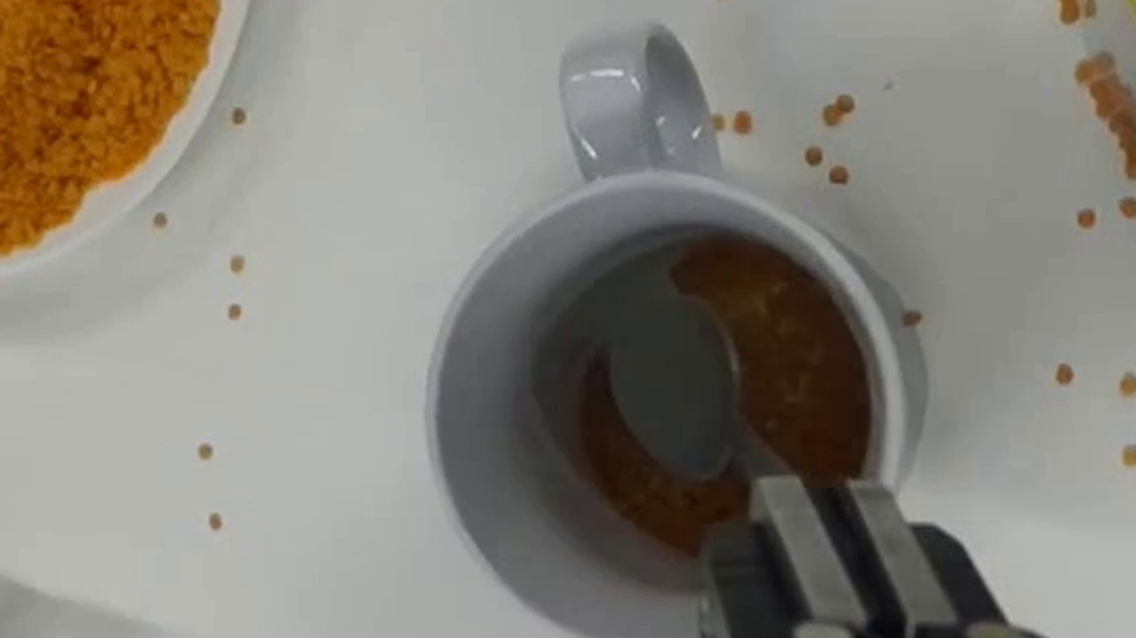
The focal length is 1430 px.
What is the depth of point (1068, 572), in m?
0.33
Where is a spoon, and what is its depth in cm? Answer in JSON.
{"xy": [672, 365], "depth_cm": 34.3}
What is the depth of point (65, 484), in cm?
41.1
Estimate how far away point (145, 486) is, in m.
0.40
